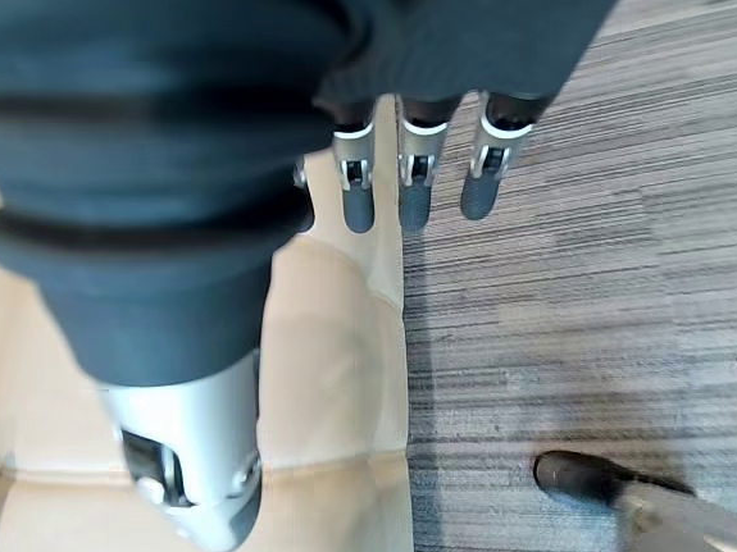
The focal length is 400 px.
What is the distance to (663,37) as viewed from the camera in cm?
73.6

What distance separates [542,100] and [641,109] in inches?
29.19

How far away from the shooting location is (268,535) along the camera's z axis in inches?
10.40

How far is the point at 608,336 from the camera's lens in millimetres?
603

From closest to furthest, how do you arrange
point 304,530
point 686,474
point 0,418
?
point 304,530 < point 0,418 < point 686,474

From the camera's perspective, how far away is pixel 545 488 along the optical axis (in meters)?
0.555

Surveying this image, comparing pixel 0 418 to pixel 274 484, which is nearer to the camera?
pixel 274 484

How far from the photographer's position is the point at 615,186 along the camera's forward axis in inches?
26.48

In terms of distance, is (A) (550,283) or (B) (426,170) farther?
(A) (550,283)

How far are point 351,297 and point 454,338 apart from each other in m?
0.327

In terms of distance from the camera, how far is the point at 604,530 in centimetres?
53.1

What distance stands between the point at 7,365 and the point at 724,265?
2.865 ft

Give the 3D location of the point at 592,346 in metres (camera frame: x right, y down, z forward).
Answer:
(0.320, 0.102, 0.603)

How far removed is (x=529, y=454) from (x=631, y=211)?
39.2 cm

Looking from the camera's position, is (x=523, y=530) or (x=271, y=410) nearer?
(x=271, y=410)

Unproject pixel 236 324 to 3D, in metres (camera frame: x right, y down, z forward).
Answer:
(-0.023, 0.008, 0.068)

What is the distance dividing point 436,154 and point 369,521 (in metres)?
0.279

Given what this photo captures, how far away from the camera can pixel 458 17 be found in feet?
0.214

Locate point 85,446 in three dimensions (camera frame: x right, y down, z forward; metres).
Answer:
(-0.231, 0.139, 0.307)

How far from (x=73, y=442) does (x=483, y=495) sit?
0.517 metres

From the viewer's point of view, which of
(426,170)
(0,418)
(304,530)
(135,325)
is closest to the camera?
(135,325)

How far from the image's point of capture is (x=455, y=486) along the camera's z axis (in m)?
0.584

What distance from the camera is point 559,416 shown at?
583 mm
